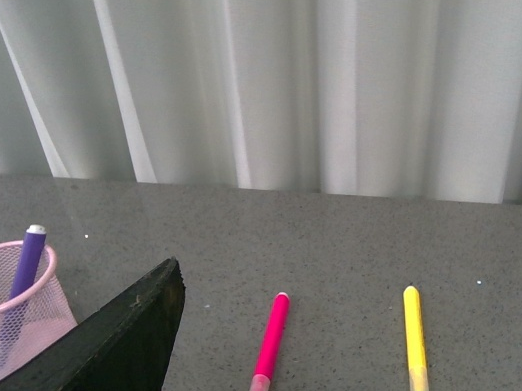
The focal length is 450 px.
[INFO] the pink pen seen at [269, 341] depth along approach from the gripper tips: 22 cm
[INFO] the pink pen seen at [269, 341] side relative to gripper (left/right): left
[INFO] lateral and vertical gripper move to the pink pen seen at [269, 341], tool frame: 6 cm to the left, 28 cm down
